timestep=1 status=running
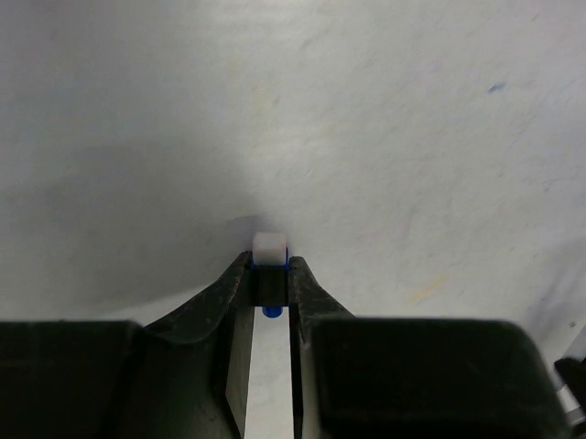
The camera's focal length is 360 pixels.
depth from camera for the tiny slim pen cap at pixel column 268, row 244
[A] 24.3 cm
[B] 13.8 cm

[B] 13.8 cm

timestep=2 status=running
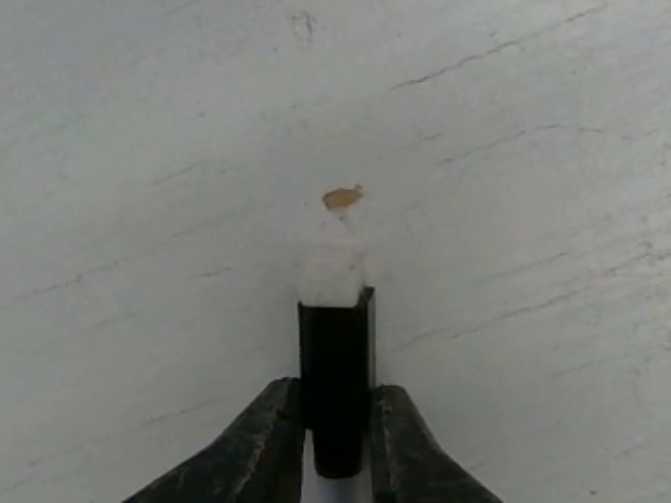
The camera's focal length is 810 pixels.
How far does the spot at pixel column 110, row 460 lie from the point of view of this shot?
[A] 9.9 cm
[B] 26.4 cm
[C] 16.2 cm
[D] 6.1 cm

[C] 16.2 cm

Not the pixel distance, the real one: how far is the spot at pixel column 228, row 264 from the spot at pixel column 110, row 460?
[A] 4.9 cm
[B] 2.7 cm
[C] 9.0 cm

[A] 4.9 cm

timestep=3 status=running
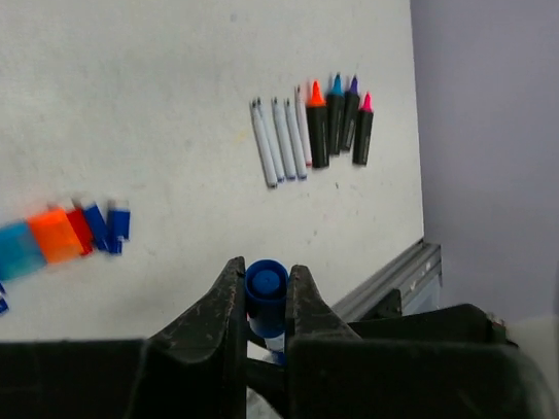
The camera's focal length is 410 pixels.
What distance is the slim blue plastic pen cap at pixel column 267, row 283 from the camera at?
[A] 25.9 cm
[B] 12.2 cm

[B] 12.2 cm

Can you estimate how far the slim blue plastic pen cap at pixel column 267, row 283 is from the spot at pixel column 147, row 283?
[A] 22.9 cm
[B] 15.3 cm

[A] 22.9 cm

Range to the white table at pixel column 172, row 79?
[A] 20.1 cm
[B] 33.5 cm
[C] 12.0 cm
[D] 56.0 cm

[B] 33.5 cm

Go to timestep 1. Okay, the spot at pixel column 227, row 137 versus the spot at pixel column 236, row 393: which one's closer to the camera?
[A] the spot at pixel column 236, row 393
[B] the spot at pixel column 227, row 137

[A] the spot at pixel column 236, row 393

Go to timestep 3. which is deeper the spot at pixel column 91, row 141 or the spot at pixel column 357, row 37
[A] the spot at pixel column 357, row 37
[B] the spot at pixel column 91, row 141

[A] the spot at pixel column 357, row 37

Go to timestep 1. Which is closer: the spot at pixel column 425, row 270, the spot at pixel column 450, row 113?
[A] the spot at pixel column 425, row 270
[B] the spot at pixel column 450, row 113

[B] the spot at pixel column 450, row 113

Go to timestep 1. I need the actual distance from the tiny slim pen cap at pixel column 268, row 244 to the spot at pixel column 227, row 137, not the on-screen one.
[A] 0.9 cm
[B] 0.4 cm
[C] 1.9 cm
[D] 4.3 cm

[D] 4.3 cm

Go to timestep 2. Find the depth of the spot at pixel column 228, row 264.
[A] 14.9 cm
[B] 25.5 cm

[A] 14.9 cm

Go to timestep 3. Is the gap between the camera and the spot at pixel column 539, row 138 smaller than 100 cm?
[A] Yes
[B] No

[A] Yes

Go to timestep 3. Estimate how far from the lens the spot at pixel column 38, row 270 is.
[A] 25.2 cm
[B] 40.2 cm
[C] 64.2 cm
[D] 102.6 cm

[A] 25.2 cm

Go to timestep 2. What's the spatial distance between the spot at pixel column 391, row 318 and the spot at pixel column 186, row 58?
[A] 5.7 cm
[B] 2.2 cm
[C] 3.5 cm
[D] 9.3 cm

[A] 5.7 cm

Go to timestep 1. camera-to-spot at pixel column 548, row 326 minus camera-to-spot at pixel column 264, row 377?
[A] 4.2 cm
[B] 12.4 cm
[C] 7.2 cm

[C] 7.2 cm

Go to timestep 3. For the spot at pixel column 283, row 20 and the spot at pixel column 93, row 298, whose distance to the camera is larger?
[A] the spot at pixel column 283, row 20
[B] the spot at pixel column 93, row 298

[A] the spot at pixel column 283, row 20

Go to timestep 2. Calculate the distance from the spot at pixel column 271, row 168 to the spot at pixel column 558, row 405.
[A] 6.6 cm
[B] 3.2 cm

[A] 6.6 cm

